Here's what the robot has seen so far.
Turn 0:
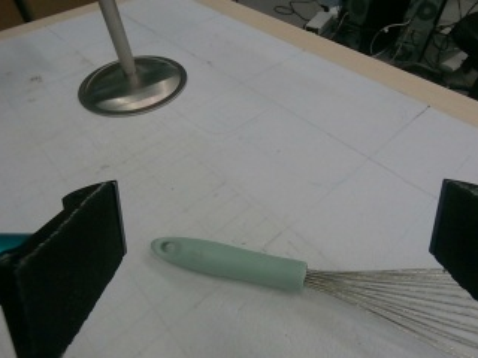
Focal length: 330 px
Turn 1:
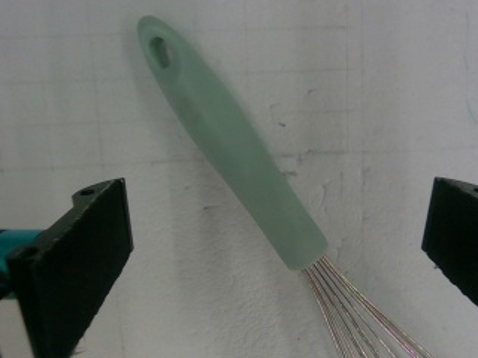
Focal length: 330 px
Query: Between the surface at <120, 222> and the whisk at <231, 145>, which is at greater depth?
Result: The whisk at <231, 145>, by depth.
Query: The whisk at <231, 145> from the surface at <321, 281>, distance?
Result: That's roughly 8.6 centimeters.
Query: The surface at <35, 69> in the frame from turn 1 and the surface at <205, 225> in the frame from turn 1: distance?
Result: Approximately 10.6 centimeters.
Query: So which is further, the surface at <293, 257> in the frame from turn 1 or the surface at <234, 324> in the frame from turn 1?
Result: The surface at <234, 324> in the frame from turn 1, by depth.
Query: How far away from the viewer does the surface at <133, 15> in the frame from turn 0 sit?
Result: It's roughly 61.0 centimeters from the lens.
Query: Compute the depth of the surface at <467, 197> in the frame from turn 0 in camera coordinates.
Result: Estimated at 8.0 centimeters.
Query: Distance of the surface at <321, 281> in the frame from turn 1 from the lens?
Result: The surface at <321, 281> in the frame from turn 1 sits about 16.5 centimeters away.
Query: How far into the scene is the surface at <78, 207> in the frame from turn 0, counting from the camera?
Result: Its depth is about 7.1 centimeters.
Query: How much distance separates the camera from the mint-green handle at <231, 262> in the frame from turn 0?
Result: Looks like 24.4 centimeters.
